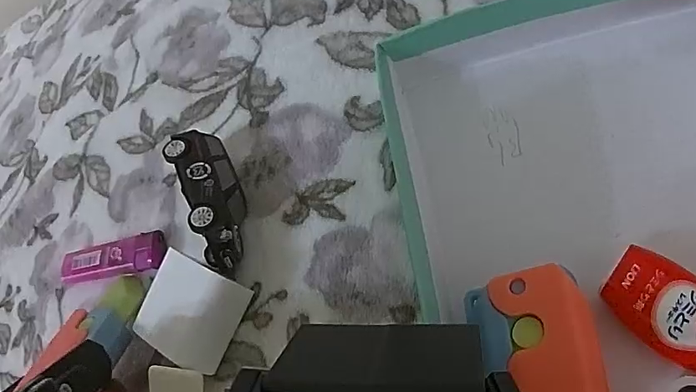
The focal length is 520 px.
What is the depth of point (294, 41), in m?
0.26
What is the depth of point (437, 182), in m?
0.20
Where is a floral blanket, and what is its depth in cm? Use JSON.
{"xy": [241, 24], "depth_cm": 28.3}
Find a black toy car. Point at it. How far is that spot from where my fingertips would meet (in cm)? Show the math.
Where the fingertips would meet: at (373, 388), depth ≈ 12.9 cm
Black toy car: at (208, 179), depth ≈ 21.6 cm
Forward = object depth - fingertip depth = 21.6 - 12.9 = 8.7 cm
Right of the fingertips ≈ -7.1 cm
Down from the fingertips ≈ -6.6 cm
Straight-line distance = √(forward² + right² + down²) = √(8.7² + (-7.1)² + (-6.6)²) = 13.0 cm
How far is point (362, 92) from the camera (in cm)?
23.5
